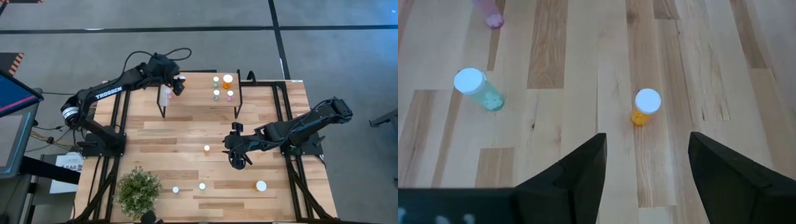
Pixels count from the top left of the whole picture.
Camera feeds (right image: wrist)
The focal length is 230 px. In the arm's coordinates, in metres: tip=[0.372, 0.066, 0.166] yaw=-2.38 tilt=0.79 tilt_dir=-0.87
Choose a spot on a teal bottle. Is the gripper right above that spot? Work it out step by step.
Teal bottle: at (474, 87)
Spot straight below the gripper: (627, 182)
Error right in the picture ≈ -0.156 m
Error up in the picture ≈ 0.078 m
Picture right, in the arm's axes = (cos(yaw), sin(yaw)) = (cos(-2.38), sin(-2.38)) = (-0.724, -0.690)
Picture up, in the arm's axes = (-sin(yaw), cos(yaw)) = (0.690, -0.724)
Move = error right * picture right + error up * picture up = -0.156 * (-0.724, -0.690) + 0.078 * (0.690, -0.724) = (0.167, 0.051) m
Target = tip + move = (0.372, 0.066) + (0.167, 0.051) = (0.539, 0.117) m
Distance to move = sqrt(0.167^2 + 0.051^2) = 0.175 m
Lined up (within 0.02 m)? 0.175 >= 0.02, so no
